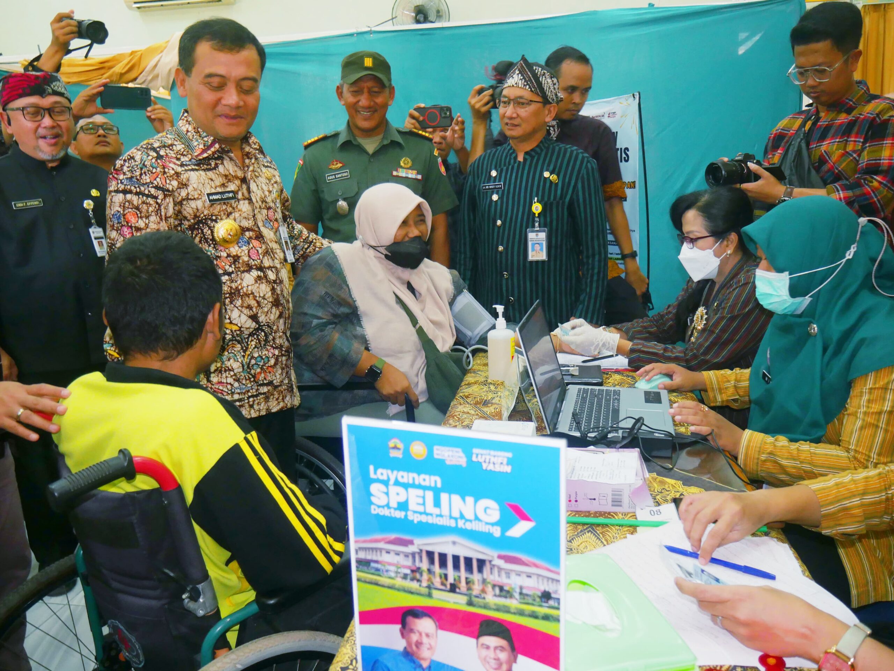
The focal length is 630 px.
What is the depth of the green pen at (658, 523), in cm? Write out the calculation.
Edges: (566, 520), (767, 530)
True size across the line of sight ≈ 36.4 cm
Size in pixels = √((767 − 566)² + (530 − 520)²) = 201 px
Distance from the camera = focal length × true size / size in pixels = 630 × 36.4 / 201 = 114.1 cm
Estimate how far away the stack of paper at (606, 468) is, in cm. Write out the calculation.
Edges: (566, 464), (637, 469)
True size across the line of sight ≈ 13.9 cm
Size in pixels = √((637 − 566)² + (469 − 464)²) = 71 px
Distance from the camera = focal length × true size / size in pixels = 630 × 13.9 / 71 = 123.3 cm
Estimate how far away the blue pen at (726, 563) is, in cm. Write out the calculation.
Edges: (664, 547), (775, 578)
True size across the line of sight ≈ 18.3 cm
Size in pixels = √((775 − 664)² + (578 − 547)²) = 115 px
Distance from the camera = focal length × true size / size in pixels = 630 × 18.3 / 115 = 100.3 cm
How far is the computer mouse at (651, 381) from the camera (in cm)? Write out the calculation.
Edges: (635, 387), (671, 377)
True size across the line of sight ≈ 10.9 cm
Size in pixels = √((671 − 635)² + (387 − 377)²) = 37 px
Distance from the camera = focal length × true size / size in pixels = 630 × 10.9 / 37 = 185.6 cm
